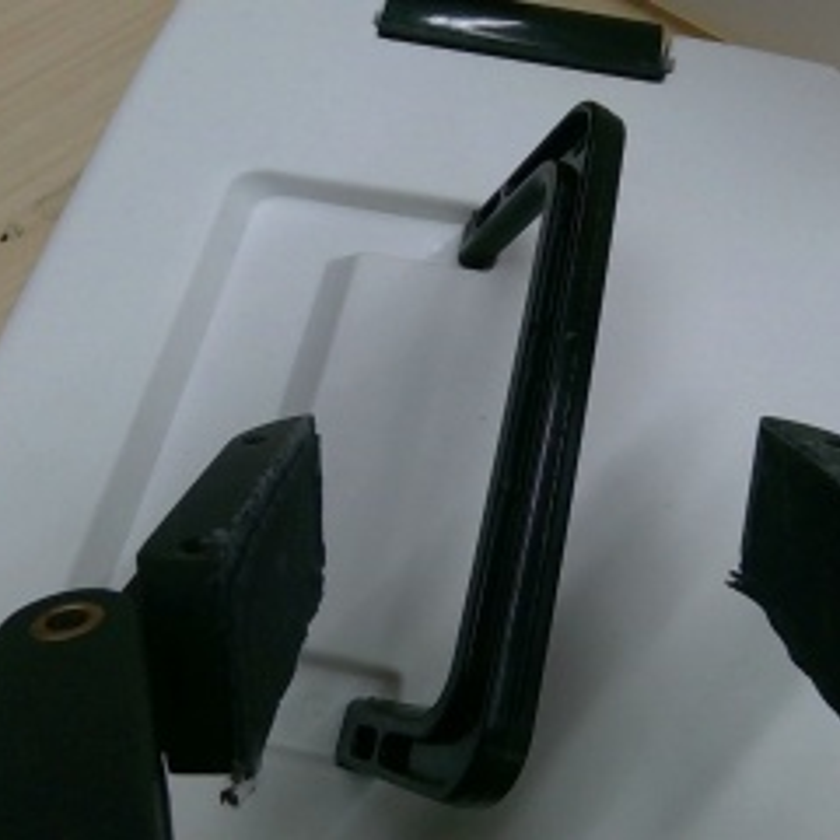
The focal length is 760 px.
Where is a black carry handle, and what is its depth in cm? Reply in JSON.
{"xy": [449, 747], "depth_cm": 9.3}
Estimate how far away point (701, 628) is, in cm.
13.8
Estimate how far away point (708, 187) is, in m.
0.172
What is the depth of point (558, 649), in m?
0.136
